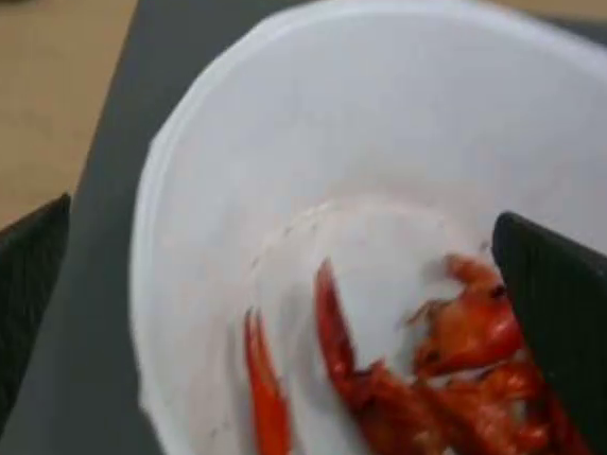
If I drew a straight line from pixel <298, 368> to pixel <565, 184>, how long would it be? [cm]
13.8 cm
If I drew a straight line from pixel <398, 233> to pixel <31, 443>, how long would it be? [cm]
19.9 cm
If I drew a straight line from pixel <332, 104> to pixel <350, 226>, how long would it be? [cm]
5.2 cm
